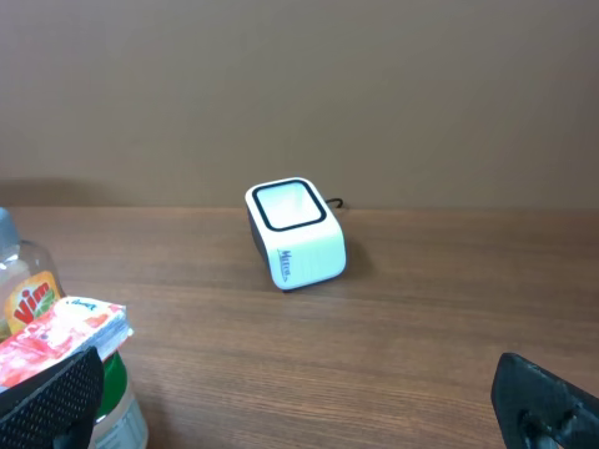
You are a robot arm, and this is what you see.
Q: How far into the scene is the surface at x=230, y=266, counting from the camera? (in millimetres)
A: Roughly 514 mm
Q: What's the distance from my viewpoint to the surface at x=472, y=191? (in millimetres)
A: Roughly 584 mm
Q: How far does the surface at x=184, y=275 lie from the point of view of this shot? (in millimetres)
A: Roughly 505 mm
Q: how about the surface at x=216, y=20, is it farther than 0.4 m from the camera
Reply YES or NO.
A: YES
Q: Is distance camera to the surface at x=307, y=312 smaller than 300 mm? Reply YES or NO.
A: NO
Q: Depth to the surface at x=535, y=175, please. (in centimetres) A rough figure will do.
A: Roughly 55 cm
